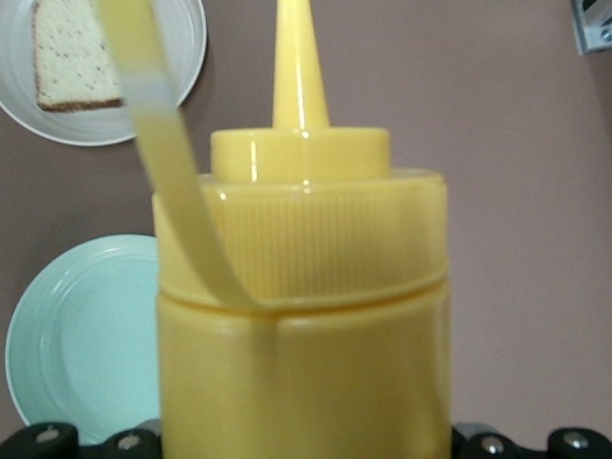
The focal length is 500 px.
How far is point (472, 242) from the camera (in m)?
0.463
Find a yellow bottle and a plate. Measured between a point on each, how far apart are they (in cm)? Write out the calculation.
Yellow bottle: at (306, 402), depth ≈ 8.2 cm
Plate: at (3, 14), depth ≈ 43.3 cm
Gap across the image ≈ 37.0 cm
Depth gap = 43.3 - 8.2 = 35.1 cm
Total distance = sqrt(gap across the image^2 + depth gap^2) = sqrt(37.0^2 + 35.1^2) = 51.0 cm
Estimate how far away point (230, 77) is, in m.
0.458
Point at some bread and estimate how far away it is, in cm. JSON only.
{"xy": [76, 81], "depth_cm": 43.5}
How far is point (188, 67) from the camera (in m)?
0.436
